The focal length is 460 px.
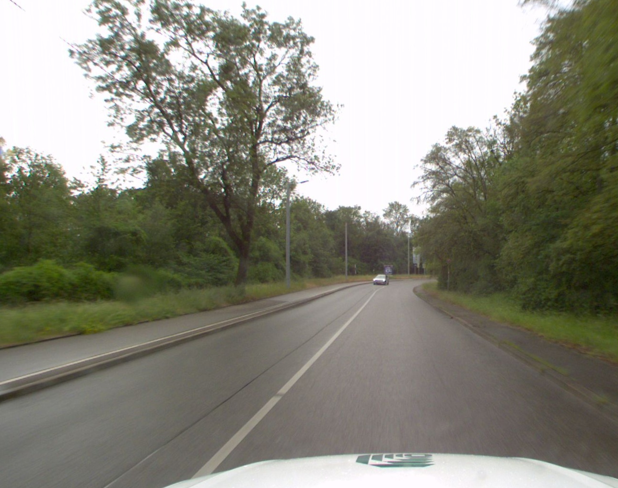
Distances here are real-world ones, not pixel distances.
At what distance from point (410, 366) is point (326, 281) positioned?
49.7 m

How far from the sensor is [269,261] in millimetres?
46053

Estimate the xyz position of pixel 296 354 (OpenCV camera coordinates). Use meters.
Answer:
(-0.21, 2.26, 9.63)

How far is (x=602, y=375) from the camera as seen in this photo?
6038 millimetres

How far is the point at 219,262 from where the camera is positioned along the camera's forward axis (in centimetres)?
3922

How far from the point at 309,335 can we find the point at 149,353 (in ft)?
13.3

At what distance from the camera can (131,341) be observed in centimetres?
1157

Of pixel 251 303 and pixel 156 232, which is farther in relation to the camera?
pixel 156 232

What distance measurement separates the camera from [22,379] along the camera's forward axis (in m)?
7.54

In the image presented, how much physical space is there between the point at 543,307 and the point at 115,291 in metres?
18.5

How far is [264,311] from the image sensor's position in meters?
19.8

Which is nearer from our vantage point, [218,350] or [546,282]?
[218,350]

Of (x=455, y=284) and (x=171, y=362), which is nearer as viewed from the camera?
(x=171, y=362)

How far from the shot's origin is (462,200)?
109 feet

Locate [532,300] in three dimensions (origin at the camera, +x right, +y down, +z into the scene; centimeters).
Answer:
(907, 224, 1745)

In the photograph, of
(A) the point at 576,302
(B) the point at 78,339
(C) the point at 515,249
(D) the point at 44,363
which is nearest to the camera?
(D) the point at 44,363

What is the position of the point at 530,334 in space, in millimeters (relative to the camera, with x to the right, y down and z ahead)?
(5608, 2244, 10856)

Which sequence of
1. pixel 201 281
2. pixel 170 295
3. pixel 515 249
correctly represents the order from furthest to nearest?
pixel 201 281 > pixel 170 295 > pixel 515 249

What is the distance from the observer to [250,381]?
7289mm

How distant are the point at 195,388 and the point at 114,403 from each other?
1.04m

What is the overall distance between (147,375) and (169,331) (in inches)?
227

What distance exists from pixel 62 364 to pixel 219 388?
11.6 ft

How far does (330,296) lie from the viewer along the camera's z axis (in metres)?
34.1
